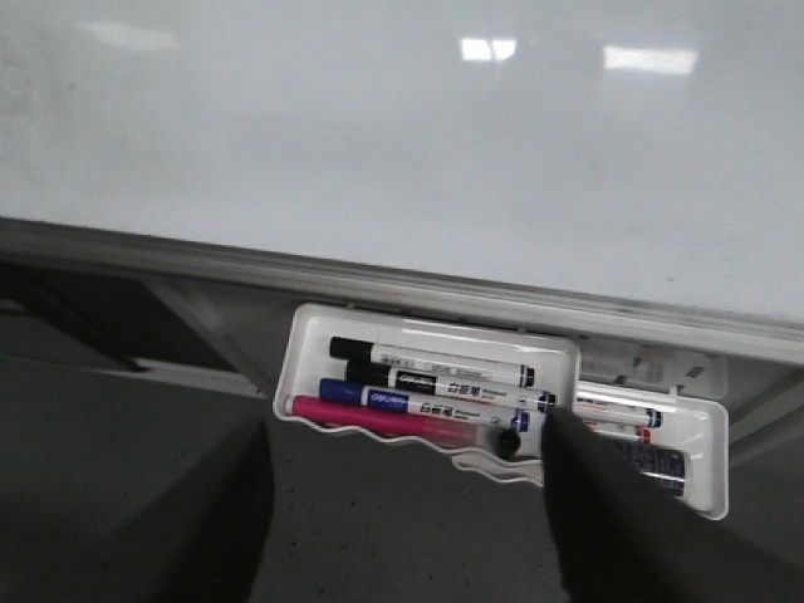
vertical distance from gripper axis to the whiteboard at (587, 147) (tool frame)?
up 3.8 cm
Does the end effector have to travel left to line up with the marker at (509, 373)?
nope
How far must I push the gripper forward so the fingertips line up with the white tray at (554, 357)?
around 27.3 cm
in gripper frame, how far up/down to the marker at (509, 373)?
down 12.7 cm
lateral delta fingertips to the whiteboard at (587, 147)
right 7.2 cm
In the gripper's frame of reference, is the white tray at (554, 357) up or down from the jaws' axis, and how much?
down 11.9 cm
